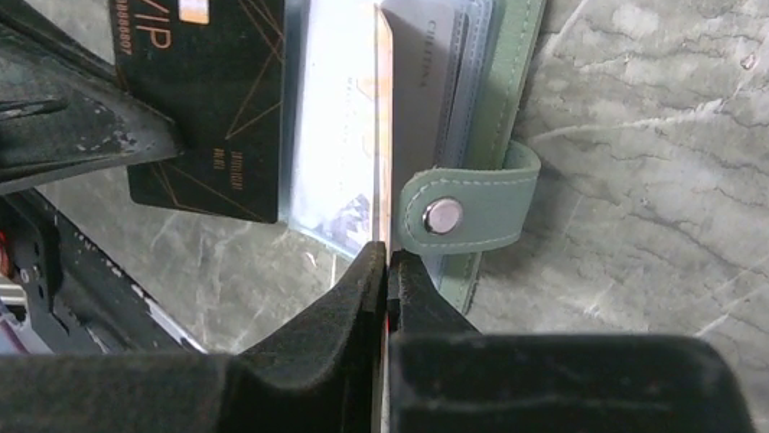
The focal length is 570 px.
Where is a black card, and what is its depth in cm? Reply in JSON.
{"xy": [196, 33], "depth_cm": 17.2}
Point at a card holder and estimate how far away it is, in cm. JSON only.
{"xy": [463, 207], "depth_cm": 13.5}
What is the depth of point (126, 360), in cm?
3.4
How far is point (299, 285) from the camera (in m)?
0.23
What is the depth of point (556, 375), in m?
0.03
